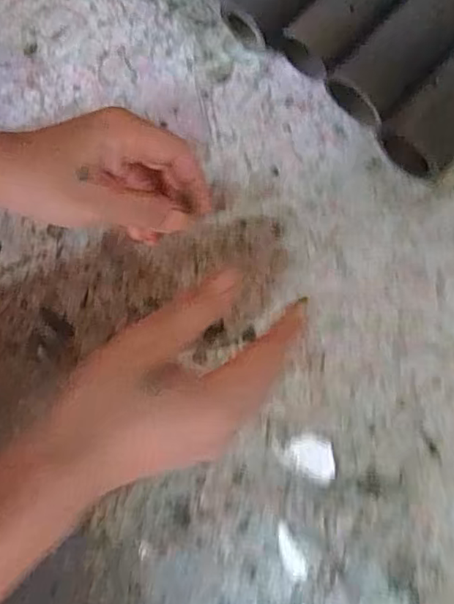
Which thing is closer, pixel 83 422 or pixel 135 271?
pixel 83 422

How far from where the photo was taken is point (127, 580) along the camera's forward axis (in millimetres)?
426

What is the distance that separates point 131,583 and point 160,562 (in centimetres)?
2.2

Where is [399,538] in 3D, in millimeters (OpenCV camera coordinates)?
(112, 145, 421)

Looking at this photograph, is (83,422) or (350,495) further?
(350,495)

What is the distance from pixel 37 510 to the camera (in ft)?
0.923

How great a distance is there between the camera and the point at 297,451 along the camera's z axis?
1.406 feet

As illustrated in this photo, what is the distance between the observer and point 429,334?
1.409 ft

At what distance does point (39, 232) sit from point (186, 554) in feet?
0.806

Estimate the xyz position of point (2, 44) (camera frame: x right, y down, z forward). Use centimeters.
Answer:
(-19.4, -22.1, 45.5)

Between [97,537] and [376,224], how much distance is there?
0.950 ft

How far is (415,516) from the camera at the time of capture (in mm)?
421

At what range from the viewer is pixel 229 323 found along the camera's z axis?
428 millimetres

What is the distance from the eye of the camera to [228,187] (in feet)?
1.447

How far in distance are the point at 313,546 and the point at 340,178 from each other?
0.828 ft

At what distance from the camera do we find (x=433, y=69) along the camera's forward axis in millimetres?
398

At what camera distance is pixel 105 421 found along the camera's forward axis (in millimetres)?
288

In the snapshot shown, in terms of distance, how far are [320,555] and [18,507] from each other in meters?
0.224

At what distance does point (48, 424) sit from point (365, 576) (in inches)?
9.74

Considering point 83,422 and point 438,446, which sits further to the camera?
point 438,446

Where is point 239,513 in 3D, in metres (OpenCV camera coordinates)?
(0.008, 0.132, 0.427)
